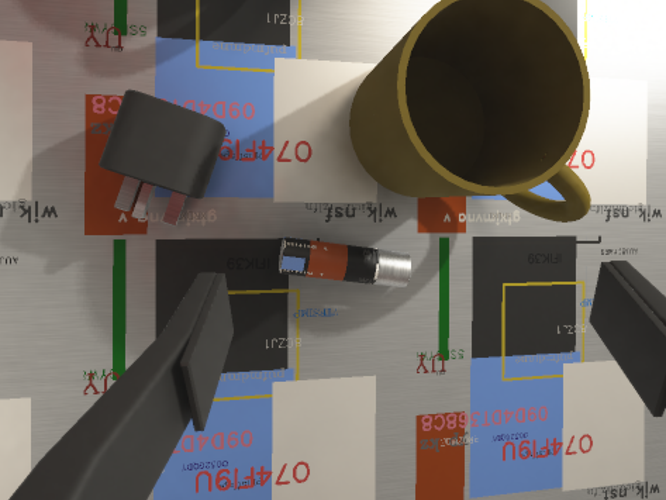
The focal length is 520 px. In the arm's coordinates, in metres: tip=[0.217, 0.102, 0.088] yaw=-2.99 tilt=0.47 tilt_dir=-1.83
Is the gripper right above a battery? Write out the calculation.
Battery: pixel (344, 262)
Going straight down, the gripper lands at: (340, 255)
Gap right in the image ≈ 0.002 m
Gap up in the image ≈ -0.003 m
Image right, in the arm's axes = (cos(yaw), sin(yaw)) = (cos(-2.99), sin(-2.99)) = (-0.989, -0.151)
Image up, in the arm's axes = (-sin(yaw), cos(yaw)) = (0.151, -0.989)
Move = gap right · image right + gap up · image up = 0.002 · (-0.989, -0.151) + (-0.003) · (0.151, -0.989) = (-0.002, 0.003) m
Goal = tip + move = (0.217, 0.102) + (-0.002, 0.003) = (0.215, 0.105) m
Length of the move = √((-0.002)² + 0.003²) = 0.004 m
Lined up (within 0.02 m)? 0.004 < 0.02, so yes
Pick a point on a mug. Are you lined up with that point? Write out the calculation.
Mug: pixel (479, 104)
Going straight down, the gripper lands at: (340, 255)
Gap right in the image ≈ 0.082 m
Gap up in the image ≈ 0.078 m
Image right, in the arm's axes = (cos(yaw), sin(yaw)) = (cos(-2.99), sin(-2.99)) = (-0.989, -0.151)
Image up, in the arm's axes = (-sin(yaw), cos(yaw)) = (0.151, -0.989)
Move = gap right · image right + gap up · image up = 0.082 · (-0.989, -0.151) + 0.078 · (0.151, -0.989) = (-0.069, -0.090) m
Goal = tip + move = (0.217, 0.102) + (-0.069, -0.090) = (0.148, 0.012) m
Length of the move = √((-0.069)² + (-0.090)²) = 0.113 m
Lined up (within 0.02 m)? 0.113 ≥ 0.02, so no
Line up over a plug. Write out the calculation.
Plug: pixel (161, 152)
Going straight down, the gripper lands at: (340, 255)
Gap right in the image ≈ -0.078 m
Gap up in the image ≈ 0.049 m
Image right, in the arm's axes = (cos(yaw), sin(yaw)) = (cos(-2.99), sin(-2.99)) = (-0.989, -0.151)
Image up, in the arm's axes = (-sin(yaw), cos(yaw)) = (0.151, -0.989)
Move = gap right · image right + gap up · image up = -0.078 · (-0.989, -0.151) + 0.049 · (0.151, -0.989) = (0.085, -0.037) m
Goal = tip + move = (0.217, 0.102) + (0.085, -0.037) = (0.302, 0.065) m
Length of the move = √(0.085² + (-0.037)²) = 0.093 m
Lined up before moving (within 0.02 m)? 0.093 ≥ 0.02, so no
